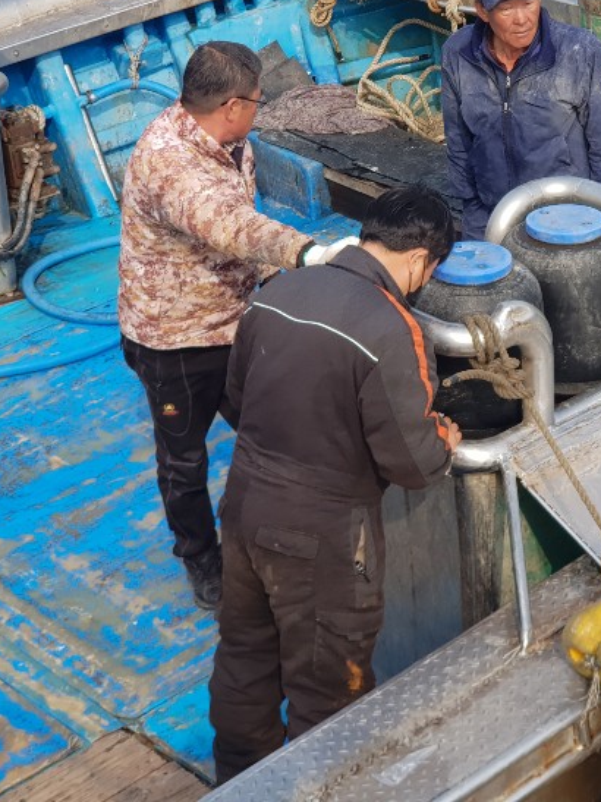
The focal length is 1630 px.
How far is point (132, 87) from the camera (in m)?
6.402
